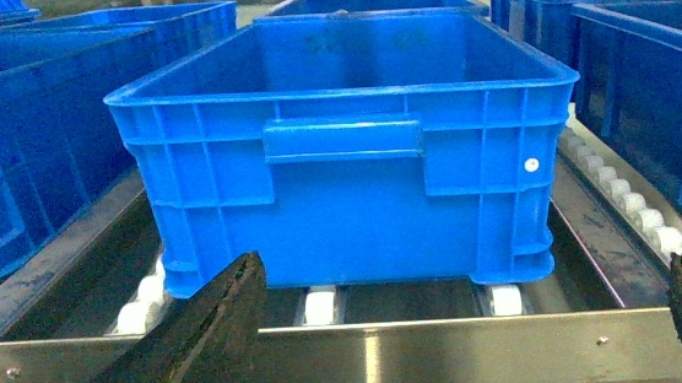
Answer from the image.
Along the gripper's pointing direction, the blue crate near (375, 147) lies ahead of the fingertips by 21 centimeters.
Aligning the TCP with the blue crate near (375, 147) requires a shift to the left.
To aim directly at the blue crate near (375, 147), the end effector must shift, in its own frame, down.
